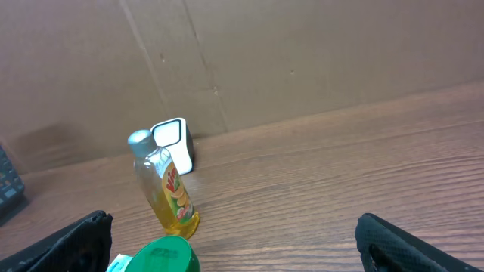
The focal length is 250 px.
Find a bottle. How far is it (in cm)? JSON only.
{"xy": [163, 189], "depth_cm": 31.9}
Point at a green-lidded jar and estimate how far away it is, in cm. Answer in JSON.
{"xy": [167, 256], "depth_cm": 22.6}
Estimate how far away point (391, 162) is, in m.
0.375
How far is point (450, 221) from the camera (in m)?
0.267
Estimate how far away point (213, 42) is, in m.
0.561
